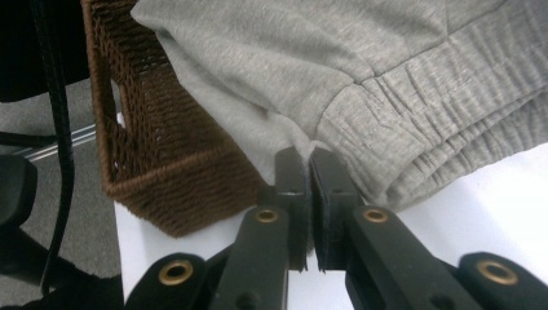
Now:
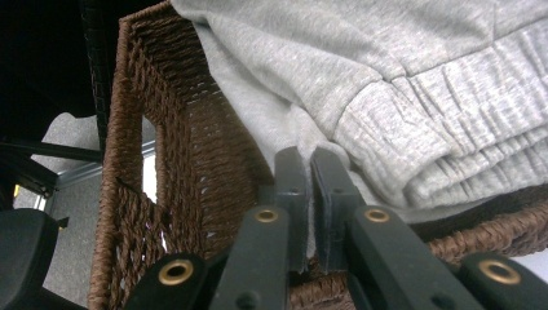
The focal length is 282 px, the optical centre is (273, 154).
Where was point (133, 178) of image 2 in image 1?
[112, 112]
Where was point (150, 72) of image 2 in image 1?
[109, 45]
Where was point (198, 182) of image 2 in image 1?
[153, 132]
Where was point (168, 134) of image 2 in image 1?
[129, 92]
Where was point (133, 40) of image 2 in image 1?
[94, 18]
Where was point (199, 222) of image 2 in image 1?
[157, 157]
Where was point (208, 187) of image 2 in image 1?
[162, 135]
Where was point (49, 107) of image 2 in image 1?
out of view
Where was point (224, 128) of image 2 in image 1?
[172, 92]
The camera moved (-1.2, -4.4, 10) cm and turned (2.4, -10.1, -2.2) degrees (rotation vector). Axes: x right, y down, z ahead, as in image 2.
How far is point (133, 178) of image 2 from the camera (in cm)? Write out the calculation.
Match in image 1: (112, 112)
Lens distortion: small
Without the rotation = (112, 112) rotated by (-2.4, 10.1, 2.2) degrees = (174, 122)
Parallax in y = 122 - 178 = -56 px
Pixels from centre = 122 - 154 = -32 px
Depth = (focal length · move down - pixels from centre · move ahead) / parallax = (282 · (-4.4) - (-32) · 10) / (-56) = (-1240.8 - (-320)) / (-56) = -920.8 / (-56) = 16.4 cm
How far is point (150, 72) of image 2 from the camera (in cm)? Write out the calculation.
Match in image 1: (109, 45)
Lens distortion: small
Without the rotation = (109, 45) rotated by (-2.4, 10.1, 2.2) degrees = (175, 62)
Parallax in x = 175 - 150 = 25 px
Pixels from centre = 175 - 273 = -98 px
Depth = (focal length · move right - pixels from centre · move ahead) / parallax = (282 · (-1.2) - (-98) · 10) / 25 = (-338.4 - (-980)) / 25 = 641.6 / 25 = 25.7 cm
